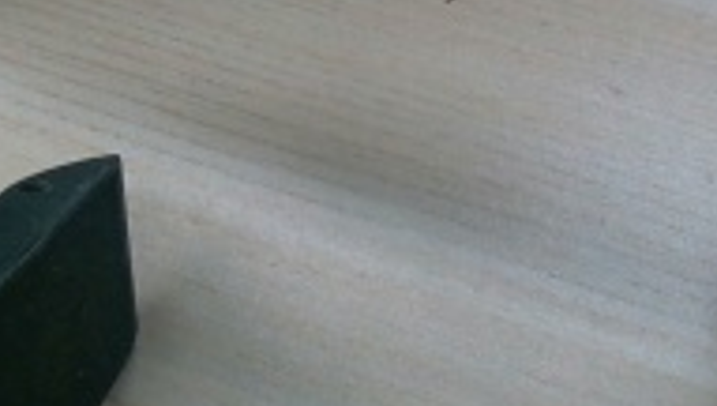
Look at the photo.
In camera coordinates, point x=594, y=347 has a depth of 10.0 cm.
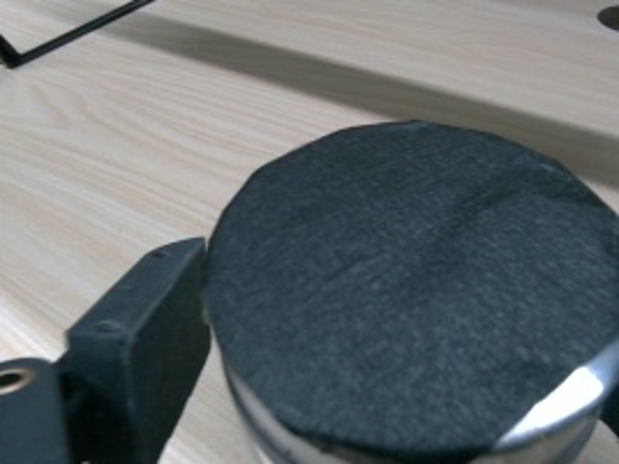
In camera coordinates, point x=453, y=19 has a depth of 35.5 cm.
